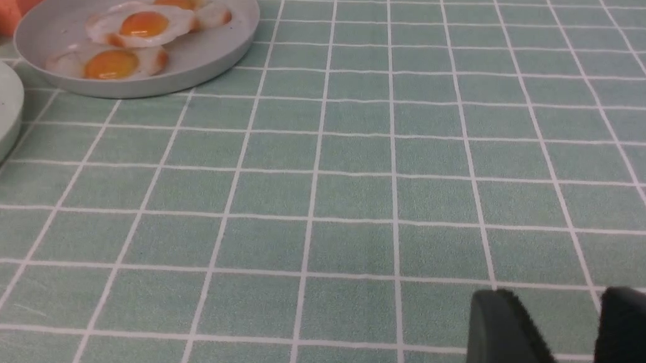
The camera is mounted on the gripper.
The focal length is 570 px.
Q1. What distance is point (289, 117) from the camera at?
A1. 393 millimeters.

Q2. Tell me how far it is between point (291, 246) and point (229, 273).
A2. 36 millimeters.

Q3. Depth to point (291, 246), please.
A3. 305 millimeters.

Q4. If you measured from the camera, would point (636, 271) or point (276, 109) be closer?
A4. Point (636, 271).

Q5. Could you estimate how far point (0, 266) is from the camera?
A5. 297 millimeters.

Q6. Work out how far point (229, 273) is from the camera's viewpoint.
A6. 292 millimeters.

Q7. Point (484, 347) is how far from the camera?
A7. 92 millimeters.

